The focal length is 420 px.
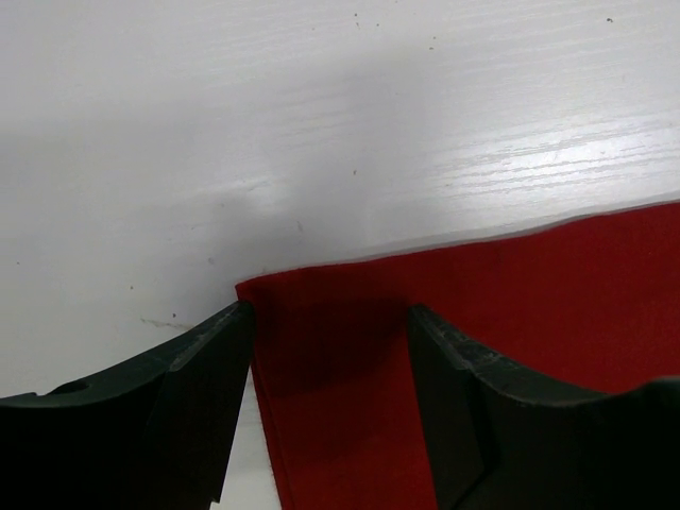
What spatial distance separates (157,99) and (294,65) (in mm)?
49

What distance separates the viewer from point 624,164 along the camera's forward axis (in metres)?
0.154

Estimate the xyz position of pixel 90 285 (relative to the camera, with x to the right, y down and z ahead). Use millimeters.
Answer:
(-93, 9, 152)

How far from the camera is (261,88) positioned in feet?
0.469

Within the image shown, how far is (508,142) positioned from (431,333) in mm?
84

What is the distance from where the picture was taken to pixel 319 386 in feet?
0.534

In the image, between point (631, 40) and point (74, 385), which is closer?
point (74, 385)

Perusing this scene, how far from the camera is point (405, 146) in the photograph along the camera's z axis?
0.149 m

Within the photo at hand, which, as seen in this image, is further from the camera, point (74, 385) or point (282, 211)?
point (282, 211)

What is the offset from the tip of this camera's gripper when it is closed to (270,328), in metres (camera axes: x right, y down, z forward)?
(-0.022, 0.009, 0.008)

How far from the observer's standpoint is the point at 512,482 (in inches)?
2.38

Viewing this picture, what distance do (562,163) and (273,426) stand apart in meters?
0.150

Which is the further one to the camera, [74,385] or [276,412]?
[276,412]

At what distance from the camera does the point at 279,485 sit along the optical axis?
170mm

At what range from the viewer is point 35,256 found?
149 millimetres

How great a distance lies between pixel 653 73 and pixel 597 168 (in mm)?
37

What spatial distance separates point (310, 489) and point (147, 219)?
0.125m

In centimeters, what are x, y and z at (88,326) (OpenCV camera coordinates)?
(-9.6, 2.5, 15.5)

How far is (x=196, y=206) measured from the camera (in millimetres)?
149

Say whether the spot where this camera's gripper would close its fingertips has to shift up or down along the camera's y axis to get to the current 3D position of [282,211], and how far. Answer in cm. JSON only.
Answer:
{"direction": "up", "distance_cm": 3.4}

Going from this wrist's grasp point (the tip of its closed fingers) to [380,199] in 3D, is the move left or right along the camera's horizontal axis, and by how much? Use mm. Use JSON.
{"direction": "right", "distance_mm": 20}

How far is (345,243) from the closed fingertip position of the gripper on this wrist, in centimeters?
2.4

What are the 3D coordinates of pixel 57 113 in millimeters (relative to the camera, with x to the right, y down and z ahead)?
(-98, -51, 141)

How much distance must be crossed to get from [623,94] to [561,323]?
0.286ft

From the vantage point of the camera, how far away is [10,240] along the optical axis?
0.148 meters
